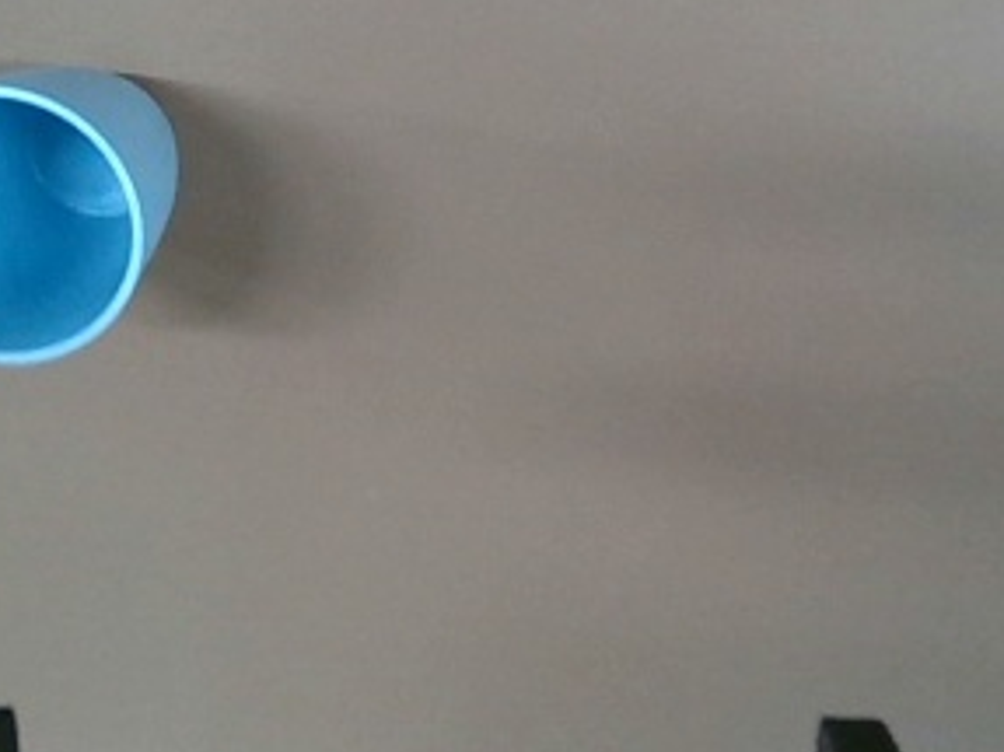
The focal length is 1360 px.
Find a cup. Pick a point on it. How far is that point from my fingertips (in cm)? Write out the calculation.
Where the fingertips would meet: at (430, 746), depth ≈ 16.4 cm
Cup: at (15, 194), depth ≈ 45.0 cm
Ahead = object depth - fingertip depth = 45.0 - 16.4 = 28.6 cm
Right of the fingertips ≈ -15.7 cm
Down from the fingertips ≈ -8.0 cm
Distance = sqrt(ahead^2 + right^2 + down^2) = sqrt(28.6^2 + (-15.7)^2 + (-8.0)^2) = 33.6 cm
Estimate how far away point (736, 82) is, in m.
0.465
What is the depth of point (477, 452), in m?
0.502
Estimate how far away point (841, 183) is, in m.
0.476
